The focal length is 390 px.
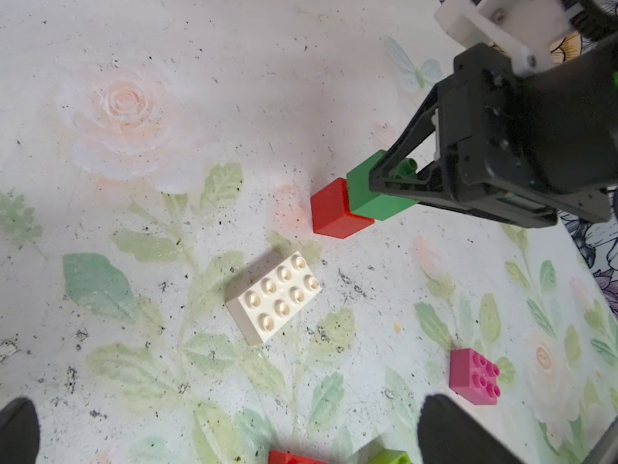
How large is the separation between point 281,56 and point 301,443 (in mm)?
318

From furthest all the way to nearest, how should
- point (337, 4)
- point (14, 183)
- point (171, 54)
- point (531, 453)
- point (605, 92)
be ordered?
point (337, 4), point (531, 453), point (171, 54), point (14, 183), point (605, 92)

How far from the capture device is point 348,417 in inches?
11.83

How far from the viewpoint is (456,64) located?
0.692 feet

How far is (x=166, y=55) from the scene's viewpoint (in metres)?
0.30

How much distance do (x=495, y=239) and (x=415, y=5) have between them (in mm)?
349

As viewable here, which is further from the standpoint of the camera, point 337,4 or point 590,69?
point 337,4

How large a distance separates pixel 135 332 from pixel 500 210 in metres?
0.21

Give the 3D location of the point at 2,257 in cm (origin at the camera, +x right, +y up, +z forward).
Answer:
(-17.0, -1.4, 19.1)

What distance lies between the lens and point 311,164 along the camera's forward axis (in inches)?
14.28

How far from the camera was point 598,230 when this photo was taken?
0.67m

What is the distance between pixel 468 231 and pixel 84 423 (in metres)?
0.41

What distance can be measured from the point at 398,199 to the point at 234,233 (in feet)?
0.40

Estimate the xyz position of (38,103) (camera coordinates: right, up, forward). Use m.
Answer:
(-0.179, 0.079, 0.228)

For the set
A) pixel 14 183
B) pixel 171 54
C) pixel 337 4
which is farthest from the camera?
pixel 337 4

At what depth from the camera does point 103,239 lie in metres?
0.23

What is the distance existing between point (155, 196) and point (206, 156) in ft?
0.18

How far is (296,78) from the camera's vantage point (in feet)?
1.28

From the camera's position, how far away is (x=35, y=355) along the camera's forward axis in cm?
19.0

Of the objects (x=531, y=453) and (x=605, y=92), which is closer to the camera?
(x=605, y=92)

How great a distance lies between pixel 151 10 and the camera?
12.19 inches

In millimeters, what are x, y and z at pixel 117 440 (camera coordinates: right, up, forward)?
(-103, -104, 204)

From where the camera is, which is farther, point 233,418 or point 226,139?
point 226,139
